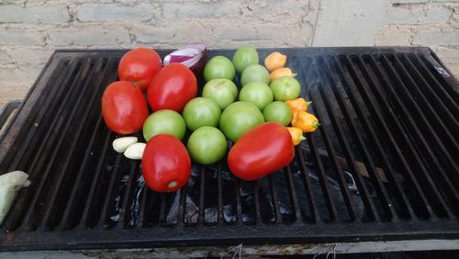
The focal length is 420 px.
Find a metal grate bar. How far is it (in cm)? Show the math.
Location: (72, 152)
Opposite edges: (48, 228), (103, 61)
Size in pixels = √((103 − 48)² + (228 − 61)²) = 176 px
Real size ≈ 19.6 cm
Distance from the camera = focal length × real size / size in pixels = 420 × 19.6 / 176 = 46.8 cm
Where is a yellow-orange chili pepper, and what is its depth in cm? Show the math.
Location: (305, 121)
Opposite edges: (293, 116), (318, 126)
Size in pixels = √((318 − 293)² + (126 − 116)²) = 27 px
Real size ≈ 3.3 cm
Distance from the camera = focal length × real size / size in pixels = 420 × 3.3 / 27 = 51.3 cm
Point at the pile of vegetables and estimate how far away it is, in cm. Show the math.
Location: (205, 116)
Opposite edges: (102, 110), (317, 119)
Size in pixels = √((317 − 102)² + (119 − 110)²) = 215 px
Real size ≈ 26.2 cm
Distance from the camera = focal length × real size / size in pixels = 420 × 26.2 / 215 = 51.2 cm
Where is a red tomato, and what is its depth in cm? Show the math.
Location: (261, 152)
Opposite edges: (230, 170), (289, 135)
Size in pixels = √((289 − 230)² + (170 − 135)²) = 69 px
Real size ≈ 7.5 cm
Distance from the camera = focal length × real size / size in pixels = 420 × 7.5 / 69 = 45.7 cm
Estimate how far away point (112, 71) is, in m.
0.615
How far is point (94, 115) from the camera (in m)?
0.548
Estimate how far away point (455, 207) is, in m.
0.446
